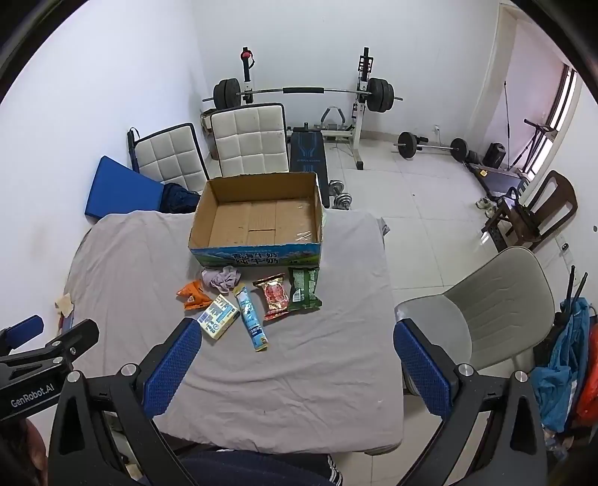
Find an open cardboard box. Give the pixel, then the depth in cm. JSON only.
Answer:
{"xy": [258, 221], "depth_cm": 68.4}

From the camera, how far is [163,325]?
516mm

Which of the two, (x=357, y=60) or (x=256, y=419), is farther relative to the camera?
(x=357, y=60)

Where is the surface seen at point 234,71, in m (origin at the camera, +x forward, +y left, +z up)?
(1.599, 0.591, 1.680)

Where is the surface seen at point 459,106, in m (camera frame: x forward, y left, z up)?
(1.654, -1.774, 1.592)

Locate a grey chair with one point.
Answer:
(497, 310)

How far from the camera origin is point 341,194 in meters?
1.62

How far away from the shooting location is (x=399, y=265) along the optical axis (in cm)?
141.7

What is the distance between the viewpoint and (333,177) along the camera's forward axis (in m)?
1.88

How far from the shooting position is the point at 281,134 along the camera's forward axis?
110.4cm

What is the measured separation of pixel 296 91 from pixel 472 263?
1.95 meters

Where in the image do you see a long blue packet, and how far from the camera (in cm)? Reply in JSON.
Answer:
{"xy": [252, 318], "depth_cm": 51.7}

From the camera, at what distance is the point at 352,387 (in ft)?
1.43

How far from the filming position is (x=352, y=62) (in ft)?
4.92

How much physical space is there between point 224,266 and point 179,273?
0.14m

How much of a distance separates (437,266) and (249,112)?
1.52 meters

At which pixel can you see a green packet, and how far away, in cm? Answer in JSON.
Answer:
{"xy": [305, 288], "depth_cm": 53.5}

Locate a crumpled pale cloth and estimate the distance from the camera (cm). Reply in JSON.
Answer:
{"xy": [221, 279], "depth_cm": 55.6}

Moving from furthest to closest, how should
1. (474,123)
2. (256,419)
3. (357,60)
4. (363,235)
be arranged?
(474,123), (357,60), (363,235), (256,419)

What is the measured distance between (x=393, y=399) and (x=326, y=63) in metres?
2.31

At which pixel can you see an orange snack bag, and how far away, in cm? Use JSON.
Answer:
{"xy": [193, 294], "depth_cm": 52.4}

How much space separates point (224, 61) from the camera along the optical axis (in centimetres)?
148.7

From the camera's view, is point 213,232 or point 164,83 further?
point 164,83
